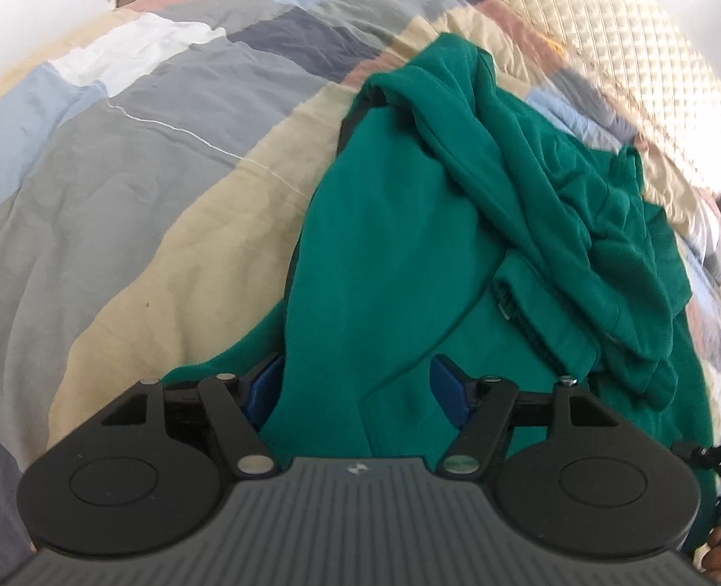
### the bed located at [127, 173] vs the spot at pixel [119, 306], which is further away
bed located at [127, 173]

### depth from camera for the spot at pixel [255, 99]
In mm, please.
279

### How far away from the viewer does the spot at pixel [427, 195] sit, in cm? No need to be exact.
25

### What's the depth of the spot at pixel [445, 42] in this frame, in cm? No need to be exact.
36

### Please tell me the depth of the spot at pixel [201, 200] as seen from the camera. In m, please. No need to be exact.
0.21

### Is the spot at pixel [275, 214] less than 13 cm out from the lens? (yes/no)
no

